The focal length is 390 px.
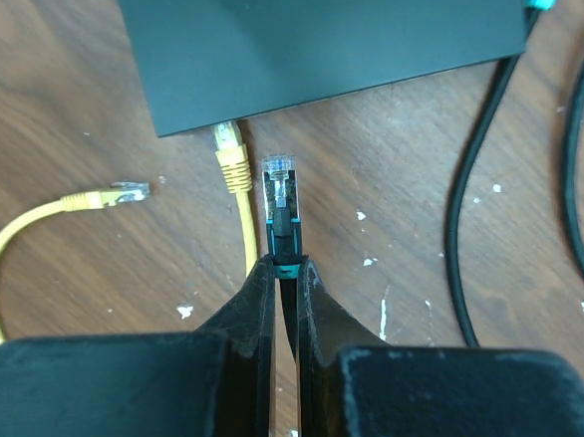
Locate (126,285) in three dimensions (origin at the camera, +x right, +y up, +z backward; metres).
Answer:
(-0.097, -0.039, -0.227)

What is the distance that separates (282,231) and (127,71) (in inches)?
5.11

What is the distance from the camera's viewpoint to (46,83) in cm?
20.1

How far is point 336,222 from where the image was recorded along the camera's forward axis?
205 millimetres

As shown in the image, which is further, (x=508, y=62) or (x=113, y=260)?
(x=113, y=260)

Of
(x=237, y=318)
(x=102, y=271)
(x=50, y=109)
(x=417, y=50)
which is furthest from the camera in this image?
(x=102, y=271)

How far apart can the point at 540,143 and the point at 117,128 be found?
0.211m

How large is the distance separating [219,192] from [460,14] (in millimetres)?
135

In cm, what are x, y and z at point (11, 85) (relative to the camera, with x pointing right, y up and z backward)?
(-14.7, 7.0, -20.3)

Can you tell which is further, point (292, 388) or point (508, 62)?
point (292, 388)

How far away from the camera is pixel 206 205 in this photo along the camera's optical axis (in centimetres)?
20.9

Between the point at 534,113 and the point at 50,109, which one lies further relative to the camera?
the point at 50,109

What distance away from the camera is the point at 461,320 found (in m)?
0.208

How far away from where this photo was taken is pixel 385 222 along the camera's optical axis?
0.664ft

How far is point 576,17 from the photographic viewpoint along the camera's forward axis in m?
0.171

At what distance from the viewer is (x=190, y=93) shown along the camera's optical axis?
170 millimetres

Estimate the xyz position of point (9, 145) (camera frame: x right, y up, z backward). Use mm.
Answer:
(-155, 40, -211)

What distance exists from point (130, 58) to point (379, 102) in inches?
4.92

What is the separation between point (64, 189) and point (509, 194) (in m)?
0.235

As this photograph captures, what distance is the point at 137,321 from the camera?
0.762 feet

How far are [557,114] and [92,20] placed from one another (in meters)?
0.228

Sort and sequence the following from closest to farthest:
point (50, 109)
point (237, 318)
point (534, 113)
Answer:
point (237, 318)
point (534, 113)
point (50, 109)

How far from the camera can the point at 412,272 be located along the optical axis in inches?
8.19
